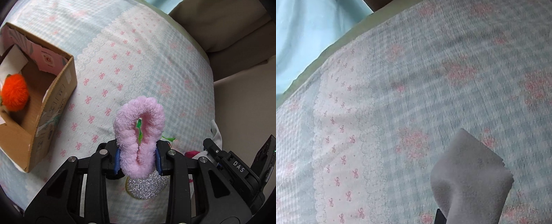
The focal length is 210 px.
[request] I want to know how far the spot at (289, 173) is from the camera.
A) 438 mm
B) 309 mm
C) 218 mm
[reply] A
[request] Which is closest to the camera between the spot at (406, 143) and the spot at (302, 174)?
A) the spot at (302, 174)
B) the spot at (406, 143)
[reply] B
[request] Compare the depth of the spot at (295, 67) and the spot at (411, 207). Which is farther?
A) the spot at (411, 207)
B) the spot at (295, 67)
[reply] B
